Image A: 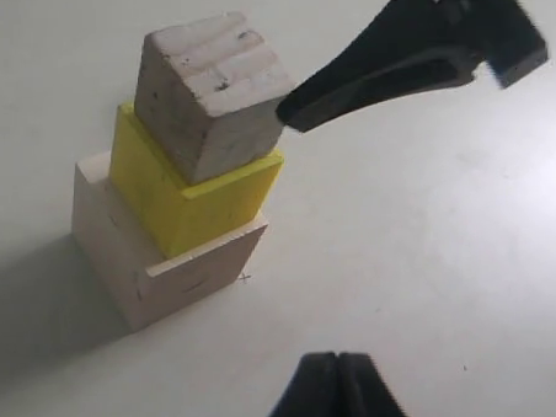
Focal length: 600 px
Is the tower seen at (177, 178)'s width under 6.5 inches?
yes
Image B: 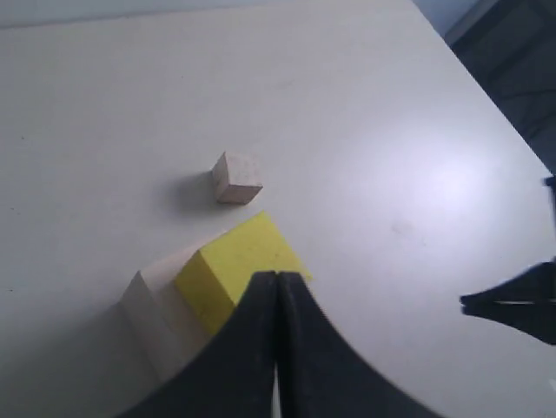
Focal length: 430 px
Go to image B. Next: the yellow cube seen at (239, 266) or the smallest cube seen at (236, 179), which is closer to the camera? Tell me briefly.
the yellow cube
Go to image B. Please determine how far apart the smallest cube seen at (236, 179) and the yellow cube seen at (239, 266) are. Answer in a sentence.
It's about 6.5 inches.
